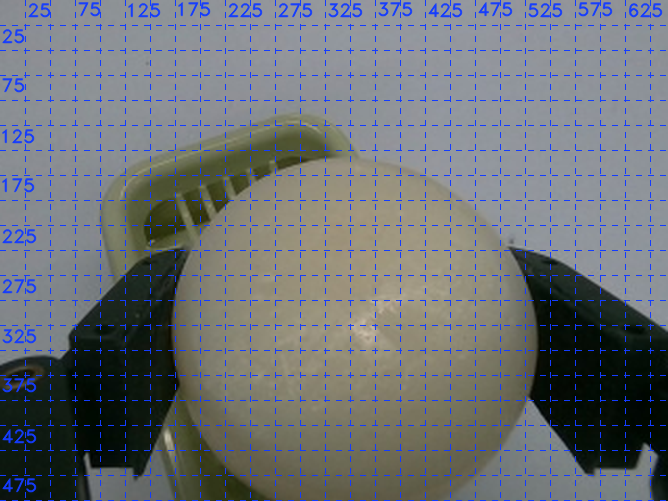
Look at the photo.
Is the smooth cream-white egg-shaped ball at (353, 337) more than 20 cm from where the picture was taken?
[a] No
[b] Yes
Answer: a
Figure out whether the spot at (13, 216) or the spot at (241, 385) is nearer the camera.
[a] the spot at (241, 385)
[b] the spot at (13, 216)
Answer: a
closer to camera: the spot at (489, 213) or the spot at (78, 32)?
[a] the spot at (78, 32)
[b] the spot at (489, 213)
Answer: b
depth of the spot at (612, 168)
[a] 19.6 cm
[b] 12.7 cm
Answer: a
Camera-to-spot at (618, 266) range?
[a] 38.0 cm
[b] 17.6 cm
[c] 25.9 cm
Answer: b
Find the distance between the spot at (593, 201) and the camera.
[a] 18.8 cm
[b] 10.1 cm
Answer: a
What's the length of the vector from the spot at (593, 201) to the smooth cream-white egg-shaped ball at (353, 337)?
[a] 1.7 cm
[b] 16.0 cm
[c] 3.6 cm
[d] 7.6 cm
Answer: b
